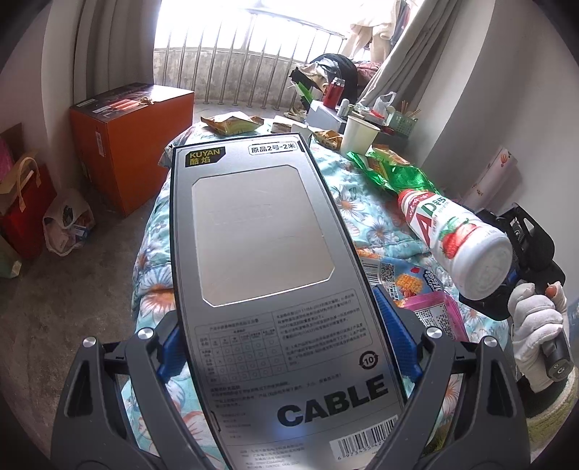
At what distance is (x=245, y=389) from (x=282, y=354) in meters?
0.020

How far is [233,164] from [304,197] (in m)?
0.040

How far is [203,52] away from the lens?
144.4 centimetres

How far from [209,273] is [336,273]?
0.051 m

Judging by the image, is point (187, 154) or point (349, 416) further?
point (187, 154)

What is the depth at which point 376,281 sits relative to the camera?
244 mm

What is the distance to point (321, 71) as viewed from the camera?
1294 millimetres

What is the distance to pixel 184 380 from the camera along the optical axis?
0.411 ft

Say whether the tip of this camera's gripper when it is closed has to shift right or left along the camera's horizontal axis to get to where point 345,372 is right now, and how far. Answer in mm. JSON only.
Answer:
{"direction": "right", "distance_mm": 21}

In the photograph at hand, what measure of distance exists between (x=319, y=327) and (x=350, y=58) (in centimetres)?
216.7

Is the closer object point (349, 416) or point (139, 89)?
point (349, 416)

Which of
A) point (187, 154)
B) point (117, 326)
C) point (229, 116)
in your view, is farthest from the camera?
point (117, 326)

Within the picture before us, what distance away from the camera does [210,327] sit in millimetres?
73

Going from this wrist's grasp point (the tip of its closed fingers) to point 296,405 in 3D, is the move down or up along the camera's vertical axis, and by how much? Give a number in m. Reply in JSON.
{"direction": "down", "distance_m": 0.029}

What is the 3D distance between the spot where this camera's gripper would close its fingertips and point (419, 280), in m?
0.212

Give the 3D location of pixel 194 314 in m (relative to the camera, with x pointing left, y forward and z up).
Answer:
(0.037, 0.074, -0.032)

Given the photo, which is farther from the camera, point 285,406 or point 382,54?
point 382,54

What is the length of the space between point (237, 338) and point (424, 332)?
72 millimetres

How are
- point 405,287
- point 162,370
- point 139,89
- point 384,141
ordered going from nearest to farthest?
point 162,370 → point 405,287 → point 139,89 → point 384,141

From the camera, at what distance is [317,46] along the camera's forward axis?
166.7cm

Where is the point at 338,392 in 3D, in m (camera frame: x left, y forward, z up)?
(-0.018, 0.066, -0.061)

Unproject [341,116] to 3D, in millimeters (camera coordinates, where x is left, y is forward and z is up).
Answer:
(-268, 1054, 602)

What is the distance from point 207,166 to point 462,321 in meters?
0.334

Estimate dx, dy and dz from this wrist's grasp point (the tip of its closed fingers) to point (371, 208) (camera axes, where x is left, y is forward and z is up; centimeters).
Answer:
(-12.4, 20.0, 6.8)

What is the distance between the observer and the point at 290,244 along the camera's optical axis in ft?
0.302

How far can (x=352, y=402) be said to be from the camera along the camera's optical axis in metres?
0.064

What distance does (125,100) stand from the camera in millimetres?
616
